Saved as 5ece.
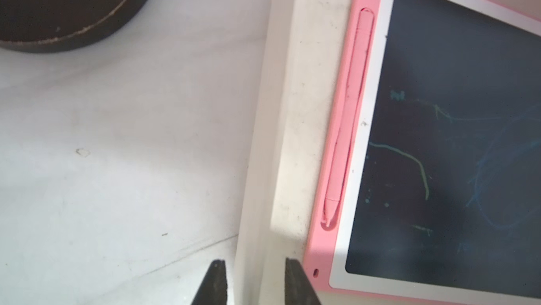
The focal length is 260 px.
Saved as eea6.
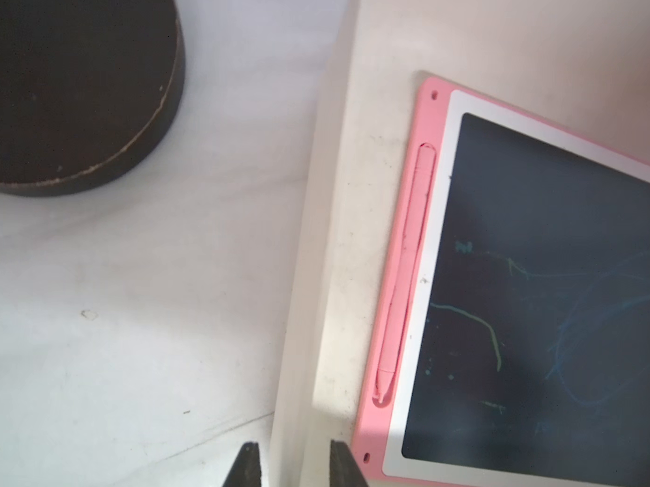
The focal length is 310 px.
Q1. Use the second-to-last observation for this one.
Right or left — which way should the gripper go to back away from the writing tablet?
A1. left

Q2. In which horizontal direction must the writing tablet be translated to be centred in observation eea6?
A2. left

